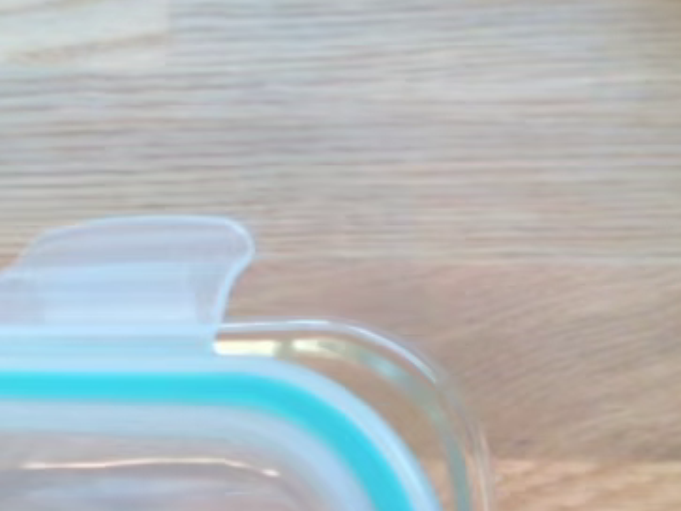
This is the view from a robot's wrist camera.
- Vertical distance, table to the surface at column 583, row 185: 0.0 centimeters
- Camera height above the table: 27.4 centimeters
